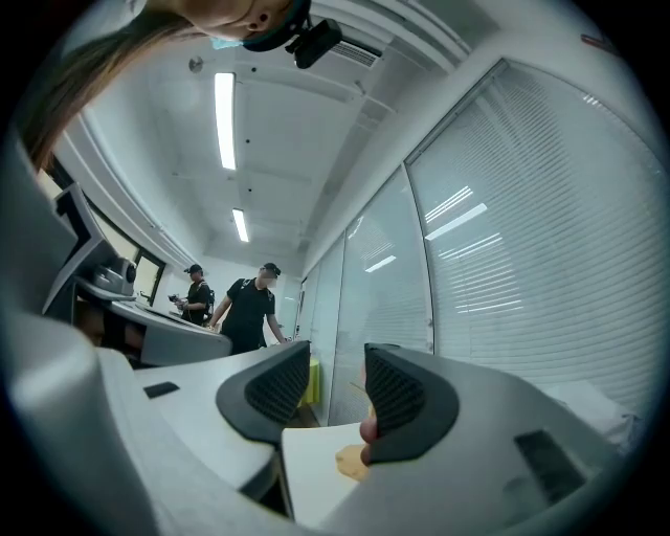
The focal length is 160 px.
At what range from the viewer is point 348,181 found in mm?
2209

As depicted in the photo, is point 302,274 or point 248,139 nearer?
point 248,139

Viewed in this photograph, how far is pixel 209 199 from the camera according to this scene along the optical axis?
2590 millimetres

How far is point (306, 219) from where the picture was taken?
3.096 m

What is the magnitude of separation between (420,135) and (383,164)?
464mm

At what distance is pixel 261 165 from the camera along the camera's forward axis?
2.111 meters

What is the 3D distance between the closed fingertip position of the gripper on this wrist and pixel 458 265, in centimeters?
70.7

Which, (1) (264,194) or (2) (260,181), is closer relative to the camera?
(2) (260,181)

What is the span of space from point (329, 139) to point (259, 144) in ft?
3.298

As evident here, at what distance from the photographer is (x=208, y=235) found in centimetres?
350.1

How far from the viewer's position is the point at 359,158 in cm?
194.0

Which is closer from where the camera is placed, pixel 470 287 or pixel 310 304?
pixel 470 287

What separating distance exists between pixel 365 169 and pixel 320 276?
1.661 metres

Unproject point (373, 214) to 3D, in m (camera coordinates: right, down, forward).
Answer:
(0.325, -0.458, 1.359)

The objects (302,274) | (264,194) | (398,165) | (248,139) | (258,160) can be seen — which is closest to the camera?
(398,165)

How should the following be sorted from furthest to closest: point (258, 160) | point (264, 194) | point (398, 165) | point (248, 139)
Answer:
point (264, 194)
point (258, 160)
point (248, 139)
point (398, 165)

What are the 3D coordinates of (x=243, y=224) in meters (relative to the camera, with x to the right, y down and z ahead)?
(-1.756, -0.765, 2.674)

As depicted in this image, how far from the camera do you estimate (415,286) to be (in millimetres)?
774

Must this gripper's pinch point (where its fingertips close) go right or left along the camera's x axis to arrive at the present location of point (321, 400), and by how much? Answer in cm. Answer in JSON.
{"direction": "left", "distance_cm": 15.9}

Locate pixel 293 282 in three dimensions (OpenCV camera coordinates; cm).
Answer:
(-111.4, 43.7, 397.9)

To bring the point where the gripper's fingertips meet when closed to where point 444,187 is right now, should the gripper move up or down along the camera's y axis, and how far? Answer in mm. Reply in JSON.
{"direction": "up", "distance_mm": 464}

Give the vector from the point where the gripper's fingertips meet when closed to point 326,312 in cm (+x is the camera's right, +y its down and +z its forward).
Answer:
(-12.8, 54.0, 182.3)

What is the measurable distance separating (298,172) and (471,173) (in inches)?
91.31

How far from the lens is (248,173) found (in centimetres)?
221.4

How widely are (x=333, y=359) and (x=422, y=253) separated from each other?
1.297 metres

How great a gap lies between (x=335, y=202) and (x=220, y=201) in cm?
234.7

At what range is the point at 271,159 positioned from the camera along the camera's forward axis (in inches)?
79.46
